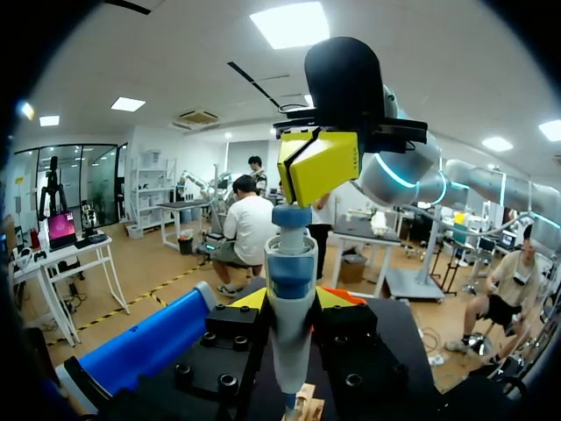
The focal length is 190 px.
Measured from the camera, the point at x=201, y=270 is 2270mm away.
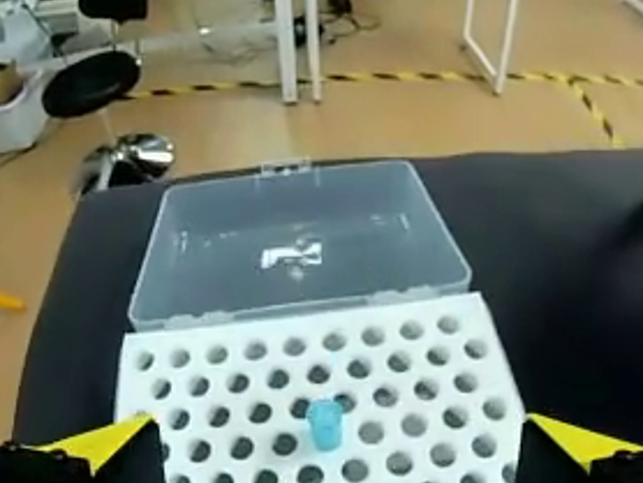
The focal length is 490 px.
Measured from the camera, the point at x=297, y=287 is 235mm away.
